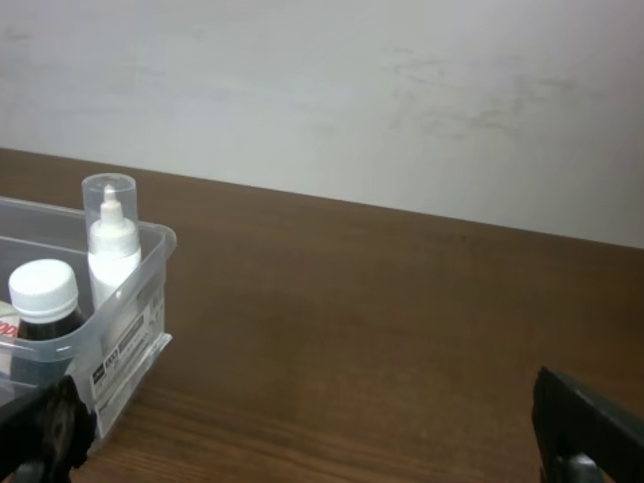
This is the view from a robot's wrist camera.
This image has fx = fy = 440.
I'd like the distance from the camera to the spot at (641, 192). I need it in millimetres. 580
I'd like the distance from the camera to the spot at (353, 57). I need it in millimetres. 557
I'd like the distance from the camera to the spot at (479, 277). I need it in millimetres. 493
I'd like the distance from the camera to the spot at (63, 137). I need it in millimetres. 651
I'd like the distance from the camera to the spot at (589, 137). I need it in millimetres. 558
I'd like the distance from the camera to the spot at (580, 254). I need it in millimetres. 572
